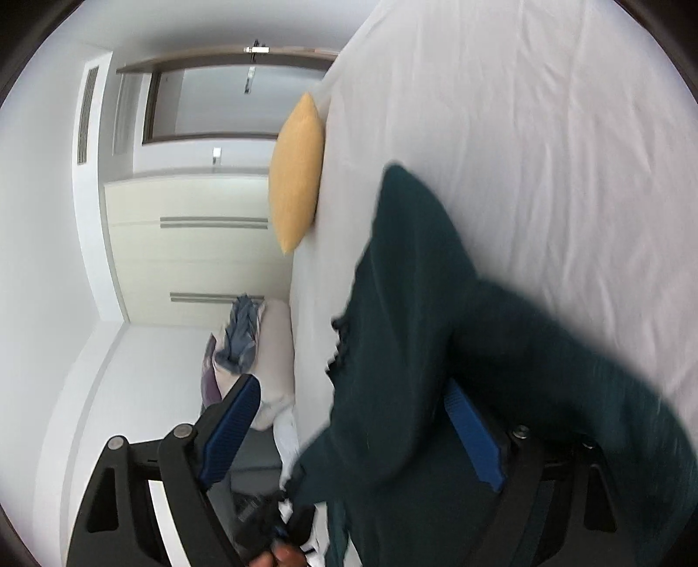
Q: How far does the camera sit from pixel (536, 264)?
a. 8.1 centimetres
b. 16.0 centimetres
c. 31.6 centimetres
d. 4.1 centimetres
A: a
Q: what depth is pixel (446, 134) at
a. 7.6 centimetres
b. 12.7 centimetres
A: b
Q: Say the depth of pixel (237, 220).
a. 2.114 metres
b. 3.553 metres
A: a
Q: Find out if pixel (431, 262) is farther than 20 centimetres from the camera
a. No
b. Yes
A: a
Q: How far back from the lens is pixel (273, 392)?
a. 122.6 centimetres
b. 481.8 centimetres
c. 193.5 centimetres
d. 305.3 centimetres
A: a
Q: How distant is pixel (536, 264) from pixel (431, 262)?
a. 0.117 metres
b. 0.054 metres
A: b
